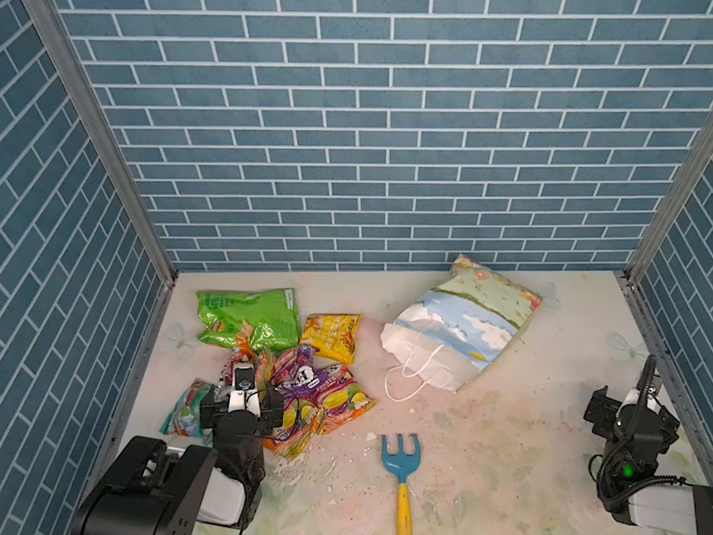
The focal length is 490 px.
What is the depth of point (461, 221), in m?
1.169
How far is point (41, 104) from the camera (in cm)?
82.6
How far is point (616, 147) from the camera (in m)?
1.020
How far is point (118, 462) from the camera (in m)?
0.510
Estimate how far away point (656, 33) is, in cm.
85.7
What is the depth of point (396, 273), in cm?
126.3
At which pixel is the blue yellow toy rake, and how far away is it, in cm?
(402, 464), 89.6 cm
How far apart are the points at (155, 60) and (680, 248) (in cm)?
114.9
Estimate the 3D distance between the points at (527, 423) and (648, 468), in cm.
28.3
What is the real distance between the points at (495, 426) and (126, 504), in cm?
69.1
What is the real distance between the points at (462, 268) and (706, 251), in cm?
49.7
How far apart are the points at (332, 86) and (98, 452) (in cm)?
85.4
